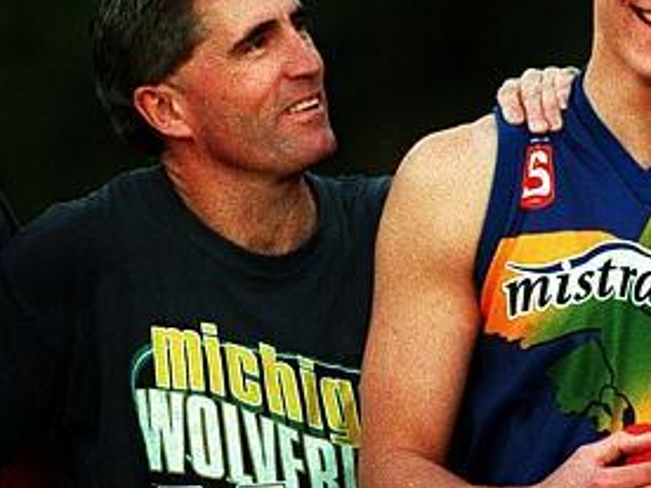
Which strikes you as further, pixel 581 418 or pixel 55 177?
pixel 55 177

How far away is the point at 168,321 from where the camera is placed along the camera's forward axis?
11.3m

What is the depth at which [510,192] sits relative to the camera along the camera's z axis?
1029cm

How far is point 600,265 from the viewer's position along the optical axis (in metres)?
10.2

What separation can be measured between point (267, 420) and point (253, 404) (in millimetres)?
37

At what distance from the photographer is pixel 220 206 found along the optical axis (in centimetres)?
1163

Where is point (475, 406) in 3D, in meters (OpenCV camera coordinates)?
(0.23, 0.25, 10.36)

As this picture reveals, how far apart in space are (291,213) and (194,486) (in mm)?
653

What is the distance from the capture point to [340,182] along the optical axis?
12126 millimetres

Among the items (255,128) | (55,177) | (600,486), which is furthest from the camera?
(55,177)

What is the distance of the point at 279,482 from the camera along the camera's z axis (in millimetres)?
11262

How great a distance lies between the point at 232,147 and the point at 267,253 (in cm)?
21

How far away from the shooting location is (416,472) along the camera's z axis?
10282mm

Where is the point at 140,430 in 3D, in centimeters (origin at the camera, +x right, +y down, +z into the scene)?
(-30, 31, 1128)

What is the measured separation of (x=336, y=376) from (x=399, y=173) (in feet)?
3.14

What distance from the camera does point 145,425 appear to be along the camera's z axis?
11.3 m

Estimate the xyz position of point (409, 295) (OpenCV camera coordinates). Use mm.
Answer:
(126, 78, 10343)

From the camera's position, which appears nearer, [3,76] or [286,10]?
[286,10]

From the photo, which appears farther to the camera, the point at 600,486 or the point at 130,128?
the point at 130,128

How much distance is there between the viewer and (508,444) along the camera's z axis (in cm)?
1028

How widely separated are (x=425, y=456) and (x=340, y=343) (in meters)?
1.08

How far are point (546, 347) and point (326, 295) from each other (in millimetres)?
1299

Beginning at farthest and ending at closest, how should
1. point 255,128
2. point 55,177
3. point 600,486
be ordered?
point 55,177 > point 255,128 > point 600,486
